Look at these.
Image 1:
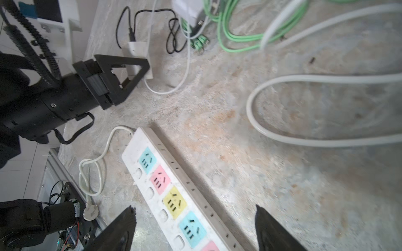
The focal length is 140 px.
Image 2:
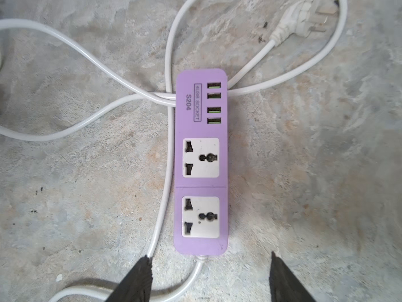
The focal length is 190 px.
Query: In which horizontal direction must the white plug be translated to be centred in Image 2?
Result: left
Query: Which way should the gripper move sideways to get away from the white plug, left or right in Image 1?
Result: right
